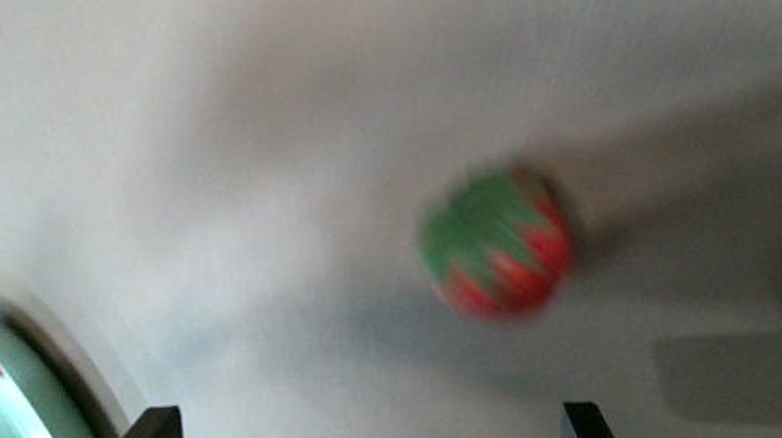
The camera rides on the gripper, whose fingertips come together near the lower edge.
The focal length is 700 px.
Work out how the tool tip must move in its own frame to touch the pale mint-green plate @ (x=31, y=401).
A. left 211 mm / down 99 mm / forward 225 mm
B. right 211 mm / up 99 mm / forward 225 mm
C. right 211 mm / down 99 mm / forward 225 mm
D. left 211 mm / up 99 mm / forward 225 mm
A
